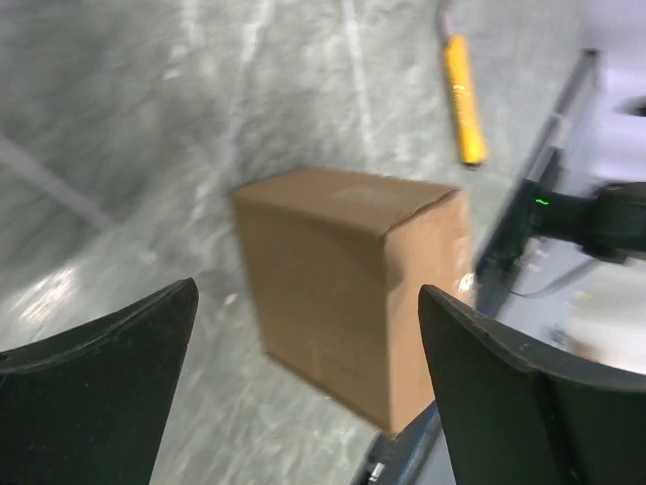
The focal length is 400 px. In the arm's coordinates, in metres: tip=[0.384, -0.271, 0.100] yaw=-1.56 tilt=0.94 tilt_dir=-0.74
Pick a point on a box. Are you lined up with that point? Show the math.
Box: at (341, 247)
Where the gripper would land, going straight down: (203, 249)
Error right in the picture ≈ 0.020 m
Error up in the picture ≈ 0.014 m
Picture right, in the arm's axes = (cos(yaw), sin(yaw)) = (cos(-1.56), sin(-1.56)) = (0.011, -1.000)
Picture up, in the arm's axes = (-sin(yaw), cos(yaw)) = (1.000, 0.011)
Move = error right × picture right + error up × picture up = 0.020 × (0.011, -1.000) + 0.014 × (1.000, 0.011) = (0.014, -0.020) m
Goal = tip + move = (0.384, -0.271) + (0.014, -0.020) = (0.398, -0.291) m
Distance to move = √(0.014² + (-0.020)²) = 0.024 m
Lined up (within 0.02 m)? 0.024 ≥ 0.02, so no
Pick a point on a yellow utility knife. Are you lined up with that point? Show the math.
Yellow utility knife: at (471, 143)
Where the gripper would land, going straight down: (203, 249)
Error right in the picture ≈ 0.265 m
Error up in the picture ≈ 0.055 m
Picture right, in the arm's axes = (cos(yaw), sin(yaw)) = (cos(-1.56), sin(-1.56)) = (0.011, -1.000)
Picture up, in the arm's axes = (-sin(yaw), cos(yaw)) = (1.000, 0.011)
Move = error right × picture right + error up × picture up = 0.265 × (0.011, -1.000) + 0.055 × (1.000, 0.011) = (0.058, -0.264) m
Goal = tip + move = (0.384, -0.271) + (0.058, -0.264) = (0.442, -0.535) m
Distance to move = √(0.058² + (-0.264)²) = 0.270 m
Lined up (within 0.02 m)? 0.270 ≥ 0.02, so no
